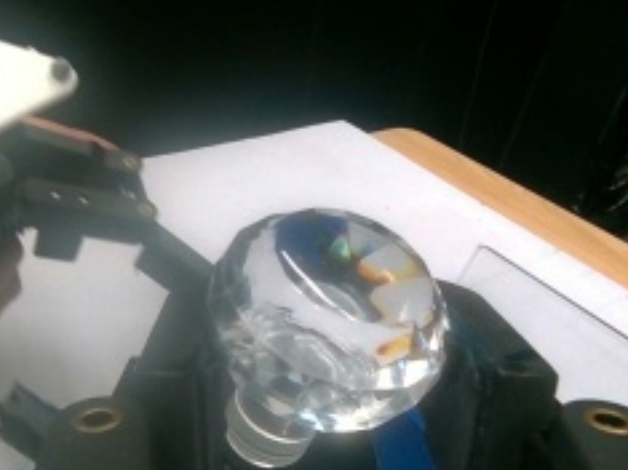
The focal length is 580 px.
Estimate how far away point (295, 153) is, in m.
0.55
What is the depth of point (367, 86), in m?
1.52
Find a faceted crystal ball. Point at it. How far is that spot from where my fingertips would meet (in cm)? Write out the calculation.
Where the fingertips would meet: pixel (317, 343), depth ≈ 11.2 cm
Faceted crystal ball: pixel (308, 300), depth ≈ 8.1 cm
Ahead = object depth − fingertip depth = 8.1 − 11.2 = -3.1 cm
Right of the fingertips ≈ -0.4 cm
Down from the fingertips ≈ -0.8 cm
Total distance = √(ahead² + right² + down²) = √((-3.1)² + (-0.4)² + (-0.8)²) = 3.2 cm
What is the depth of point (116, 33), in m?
1.05
